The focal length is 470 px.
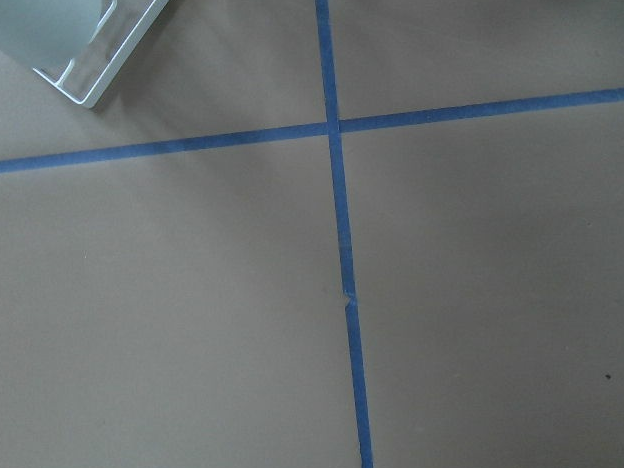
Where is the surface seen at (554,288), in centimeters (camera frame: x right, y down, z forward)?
(18.8, 4.2, 35.9)

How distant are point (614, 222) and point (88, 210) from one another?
41.3 centimetres

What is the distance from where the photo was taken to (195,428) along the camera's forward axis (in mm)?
380

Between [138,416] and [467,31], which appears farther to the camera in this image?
[138,416]

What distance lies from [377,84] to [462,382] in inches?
9.55

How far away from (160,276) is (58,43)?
0.180 meters

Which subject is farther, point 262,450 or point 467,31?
point 262,450

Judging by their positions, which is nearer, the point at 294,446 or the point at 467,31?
the point at 467,31

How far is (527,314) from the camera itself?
0.361 meters

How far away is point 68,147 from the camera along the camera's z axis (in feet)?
1.229

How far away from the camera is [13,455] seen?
0.390 metres

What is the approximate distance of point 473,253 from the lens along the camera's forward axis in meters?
0.361

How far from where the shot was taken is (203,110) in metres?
0.367

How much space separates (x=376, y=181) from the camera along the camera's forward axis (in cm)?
36.3

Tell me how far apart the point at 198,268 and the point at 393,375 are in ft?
0.583

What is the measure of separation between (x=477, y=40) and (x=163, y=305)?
0.321 m

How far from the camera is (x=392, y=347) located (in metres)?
0.368

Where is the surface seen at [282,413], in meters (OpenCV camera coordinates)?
(-0.024, 0.145, 0.376)

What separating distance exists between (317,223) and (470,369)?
0.547ft

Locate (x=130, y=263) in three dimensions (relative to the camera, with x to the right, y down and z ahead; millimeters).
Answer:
(-147, 24, 377)

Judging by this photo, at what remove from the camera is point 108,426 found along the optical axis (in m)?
0.384
